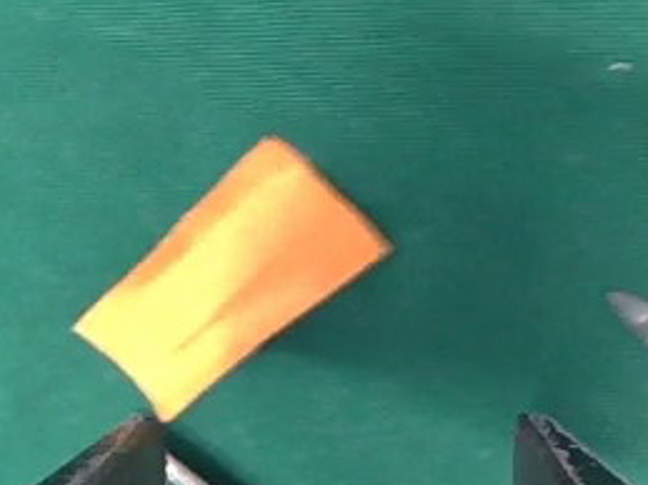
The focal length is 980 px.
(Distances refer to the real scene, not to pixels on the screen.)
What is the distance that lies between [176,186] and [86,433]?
0.059 m

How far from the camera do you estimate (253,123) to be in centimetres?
14.9

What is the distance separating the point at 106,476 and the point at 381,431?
0.199 ft

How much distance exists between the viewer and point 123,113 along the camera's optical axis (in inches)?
6.12

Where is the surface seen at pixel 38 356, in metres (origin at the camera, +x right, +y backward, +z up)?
(-0.053, -0.184, -0.021)

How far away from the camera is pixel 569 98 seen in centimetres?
13.2

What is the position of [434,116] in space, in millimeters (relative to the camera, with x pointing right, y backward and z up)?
(16, -139, 18)

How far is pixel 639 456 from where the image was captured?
152 mm

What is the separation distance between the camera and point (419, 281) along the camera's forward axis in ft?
0.498

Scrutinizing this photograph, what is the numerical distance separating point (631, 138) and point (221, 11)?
6.1 centimetres

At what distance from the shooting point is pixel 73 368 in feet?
0.600

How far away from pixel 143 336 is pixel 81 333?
0.013 meters

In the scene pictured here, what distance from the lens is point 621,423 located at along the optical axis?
15.1cm

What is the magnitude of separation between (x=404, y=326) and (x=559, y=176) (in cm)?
3.6

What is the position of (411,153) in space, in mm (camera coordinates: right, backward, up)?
(13, -143, 13)

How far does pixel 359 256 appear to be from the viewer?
0.152m

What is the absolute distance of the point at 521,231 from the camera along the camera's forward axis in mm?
143
